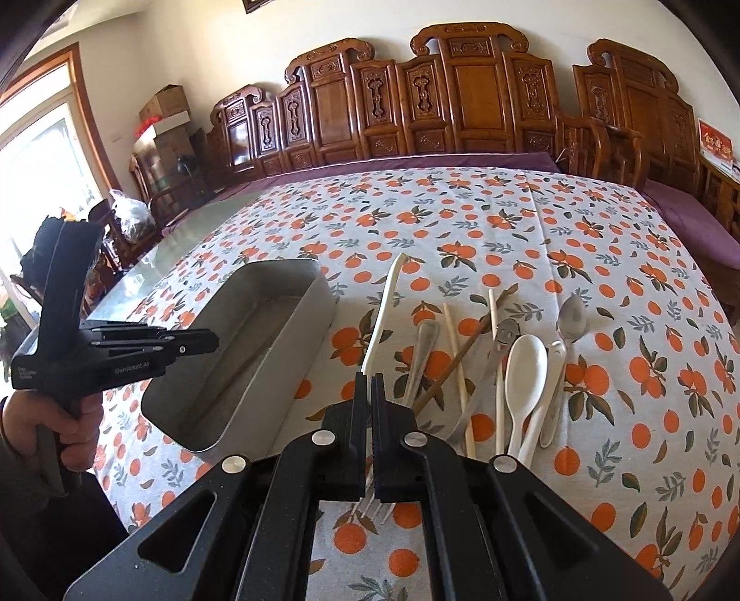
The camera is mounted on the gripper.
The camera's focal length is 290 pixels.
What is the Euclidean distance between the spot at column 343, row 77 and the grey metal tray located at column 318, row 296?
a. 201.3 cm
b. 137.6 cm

b

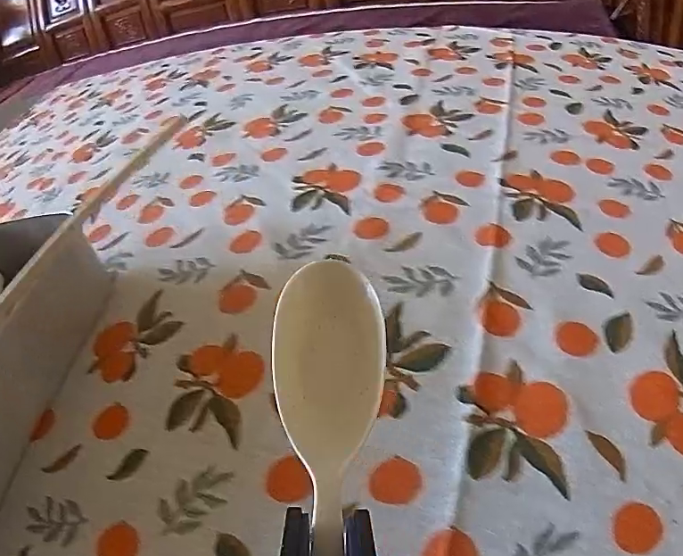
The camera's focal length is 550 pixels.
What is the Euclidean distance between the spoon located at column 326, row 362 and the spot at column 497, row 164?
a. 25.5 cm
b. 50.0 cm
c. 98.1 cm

a

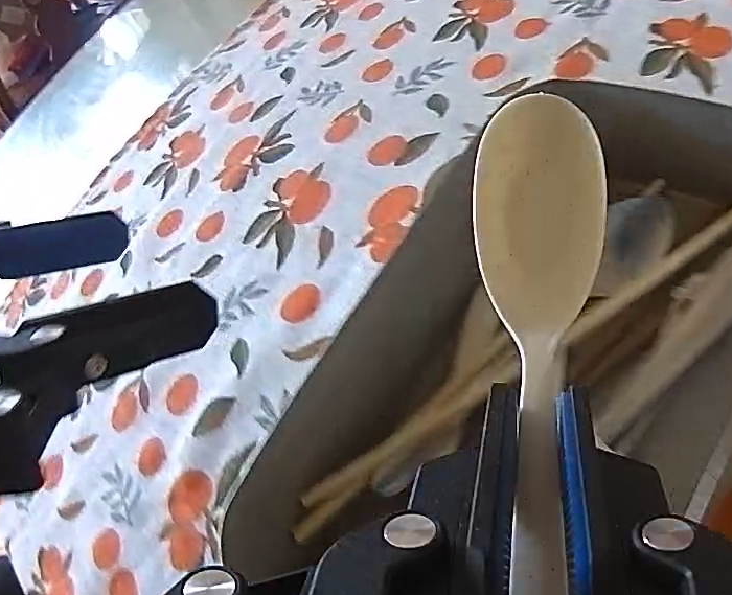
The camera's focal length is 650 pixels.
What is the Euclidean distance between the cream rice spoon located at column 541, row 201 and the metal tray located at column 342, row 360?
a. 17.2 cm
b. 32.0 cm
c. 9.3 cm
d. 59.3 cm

c

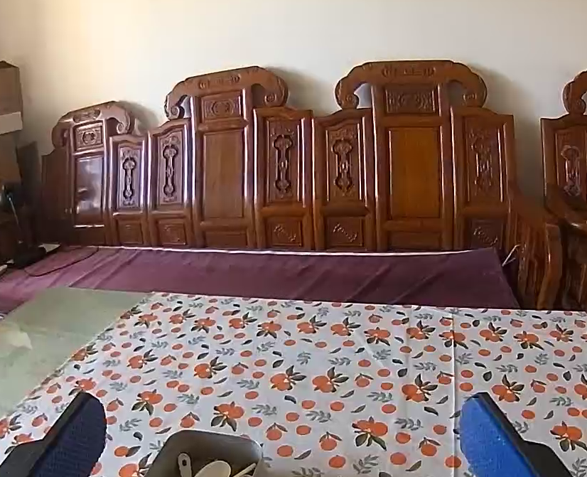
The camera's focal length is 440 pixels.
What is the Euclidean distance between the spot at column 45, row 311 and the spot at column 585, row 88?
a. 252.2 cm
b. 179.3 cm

b

